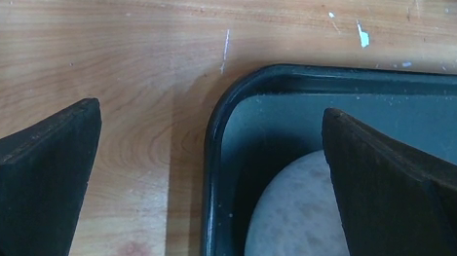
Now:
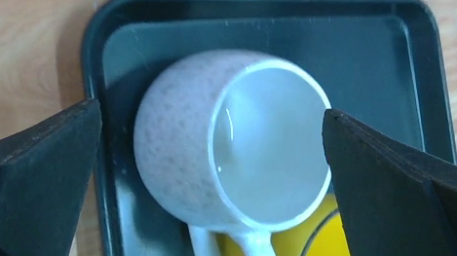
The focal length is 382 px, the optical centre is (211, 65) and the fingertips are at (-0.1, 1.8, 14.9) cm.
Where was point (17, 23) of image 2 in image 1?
[136, 85]
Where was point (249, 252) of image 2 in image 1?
out of view
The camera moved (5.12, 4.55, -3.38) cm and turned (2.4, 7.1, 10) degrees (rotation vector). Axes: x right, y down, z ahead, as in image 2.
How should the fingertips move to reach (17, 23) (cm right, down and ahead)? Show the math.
Same point in image 1: (136, 85)
Lens distortion: small
Without the rotation = (136, 85) rotated by (-2.4, -7.1, -10) degrees = (91, 119)
Parallax in y = 119 - 23 = 96 px
Pixels from centre = 119 - 65 = 54 px
Depth = (focal length * move down - pixels from centre * move ahead) / parallax = (382 * 4.55 - 54 * (-3.38)) / 96 = (1738.1 - (-182.52)) / 96 = 1920.62 / 96 = 20.0 cm
Right of the camera = (x - centre x) * depth / focal length = (17 - 211) * 20.0 / 382 = -10.2 cm
Down from the camera = (y - centre y) * depth / focal length = (23 - 65) * 20.0 / 382 = -2.2 cm
From the fingertips = (right, down, depth) - fingertips = (-10.2, -2.2, 20.0) - (-0.1, 1.8, 14.9) = (-10.1, -4.0, 5.1) cm
Between the fingers? no
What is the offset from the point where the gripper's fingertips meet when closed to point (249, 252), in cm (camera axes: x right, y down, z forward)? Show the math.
Same point in image 1: out of view, so can't triangulate
Depth by eye ≈ 17.5 cm
Right of the camera = (x - centre x) * depth / focal length = (249 - 211) * 17.5 / 382 = 1.7 cm
Down from the camera = (y - centre y) * depth / focal length = (252 - 65) * 17.5 / 382 = 8.6 cm
From the fingertips = (right, down, depth) - fingertips = (1.7, 8.6, 17.5) - (-0.1, 1.8, 14.9) = (1.8, 6.8, 2.6) cm
Between the fingers? no
